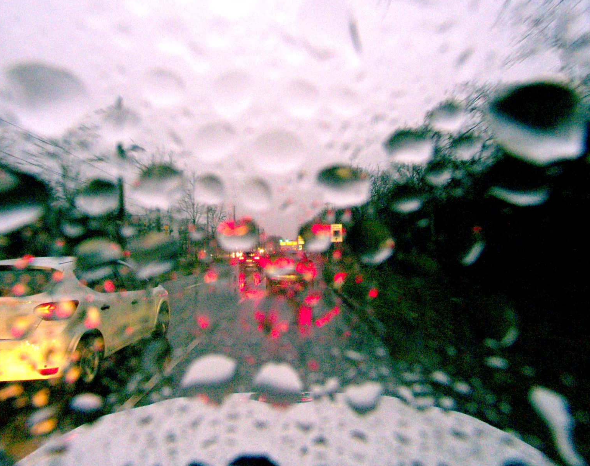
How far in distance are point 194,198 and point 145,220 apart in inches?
154

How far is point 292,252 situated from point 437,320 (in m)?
7.16

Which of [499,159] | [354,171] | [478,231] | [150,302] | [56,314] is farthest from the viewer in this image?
[354,171]

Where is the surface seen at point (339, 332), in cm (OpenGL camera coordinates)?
(415, -936, -3556)

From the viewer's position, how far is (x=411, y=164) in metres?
16.0

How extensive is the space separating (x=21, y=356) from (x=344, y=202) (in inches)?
1346

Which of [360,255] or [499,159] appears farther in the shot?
[360,255]

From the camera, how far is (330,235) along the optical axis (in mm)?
36485

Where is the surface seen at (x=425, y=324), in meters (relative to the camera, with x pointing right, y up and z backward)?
(2.51, -1.75, -7.36)

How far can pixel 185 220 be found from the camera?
28195 mm

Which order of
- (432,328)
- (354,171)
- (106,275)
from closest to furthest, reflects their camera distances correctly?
(106,275), (432,328), (354,171)

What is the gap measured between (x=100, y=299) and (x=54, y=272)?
0.85m

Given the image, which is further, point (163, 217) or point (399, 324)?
point (163, 217)

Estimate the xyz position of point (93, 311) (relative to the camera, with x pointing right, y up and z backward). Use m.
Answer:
(-2.34, -0.90, -4.22)

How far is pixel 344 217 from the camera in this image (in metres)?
36.4

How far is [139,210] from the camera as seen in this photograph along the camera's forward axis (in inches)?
1072

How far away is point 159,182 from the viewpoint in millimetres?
22421

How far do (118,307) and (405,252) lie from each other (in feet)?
58.0

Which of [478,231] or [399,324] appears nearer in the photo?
[399,324]

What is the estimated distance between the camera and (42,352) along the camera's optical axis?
10.8 feet

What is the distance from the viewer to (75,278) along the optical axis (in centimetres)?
381

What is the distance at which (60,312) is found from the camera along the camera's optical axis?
11.8ft

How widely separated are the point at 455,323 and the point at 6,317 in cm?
707
